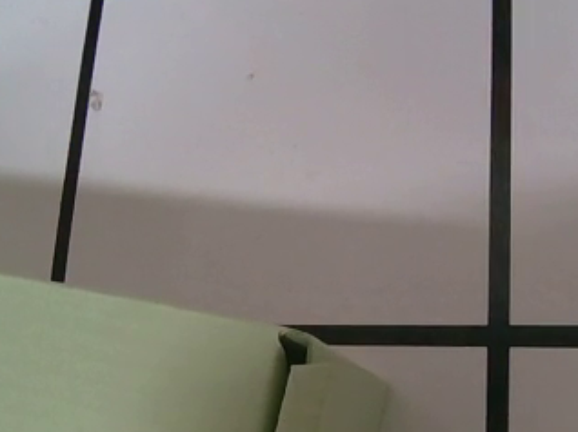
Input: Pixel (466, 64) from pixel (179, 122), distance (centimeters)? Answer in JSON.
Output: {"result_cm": 6.5}
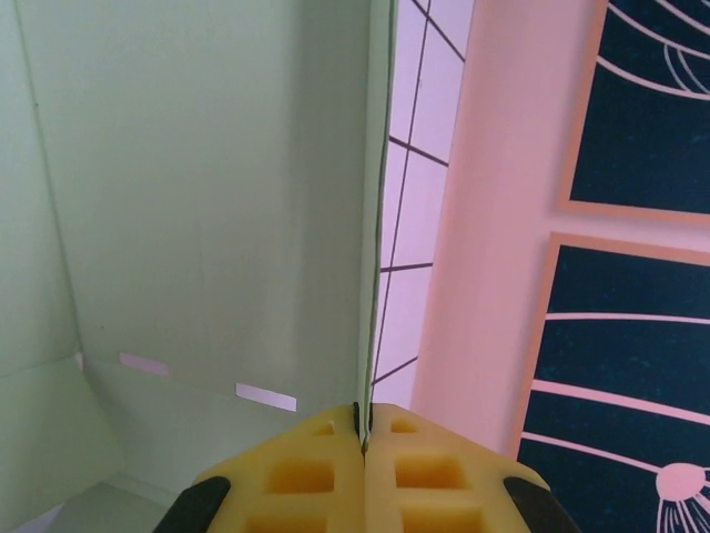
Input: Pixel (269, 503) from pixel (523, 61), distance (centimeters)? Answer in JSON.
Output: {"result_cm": 47.7}
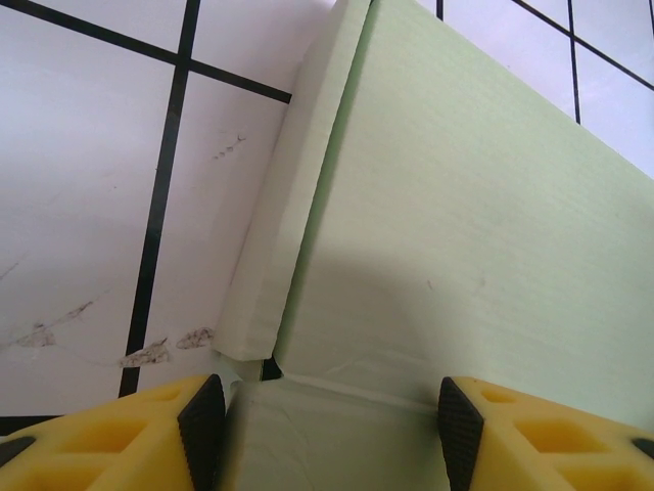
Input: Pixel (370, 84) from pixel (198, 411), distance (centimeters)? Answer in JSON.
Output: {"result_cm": 8.2}
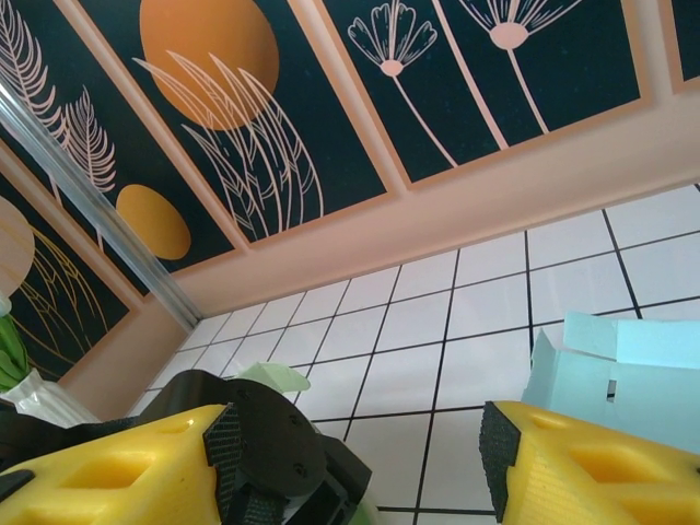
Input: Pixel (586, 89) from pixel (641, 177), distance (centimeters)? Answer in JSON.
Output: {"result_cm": 14.2}
